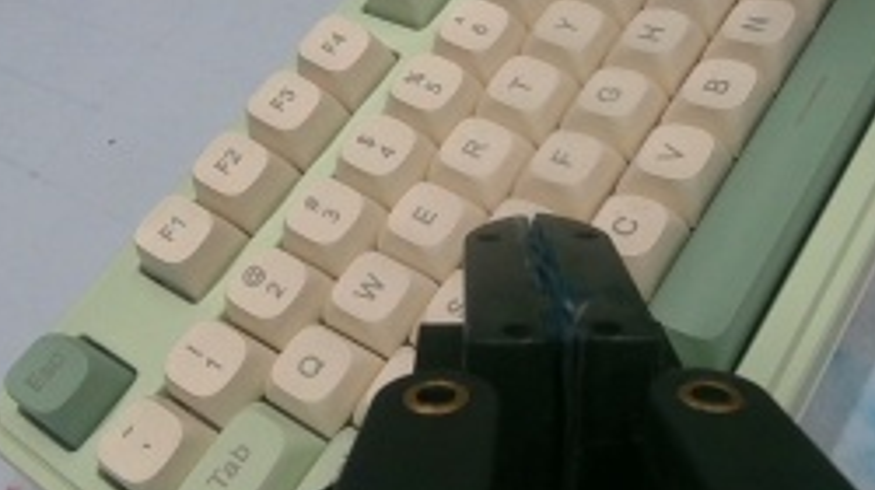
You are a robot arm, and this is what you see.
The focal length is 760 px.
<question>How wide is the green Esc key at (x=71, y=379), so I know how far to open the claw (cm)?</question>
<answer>1.9 centimetres</answer>
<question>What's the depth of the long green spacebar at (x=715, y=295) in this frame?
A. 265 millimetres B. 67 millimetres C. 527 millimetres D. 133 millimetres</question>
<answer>D</answer>
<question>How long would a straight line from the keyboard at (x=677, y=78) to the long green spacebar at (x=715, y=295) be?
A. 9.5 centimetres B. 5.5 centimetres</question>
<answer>B</answer>
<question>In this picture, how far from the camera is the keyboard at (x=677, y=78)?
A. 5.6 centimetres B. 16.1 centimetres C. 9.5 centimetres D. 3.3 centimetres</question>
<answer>B</answer>
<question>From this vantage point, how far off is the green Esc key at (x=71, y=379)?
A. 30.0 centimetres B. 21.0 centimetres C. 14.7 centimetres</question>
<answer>C</answer>
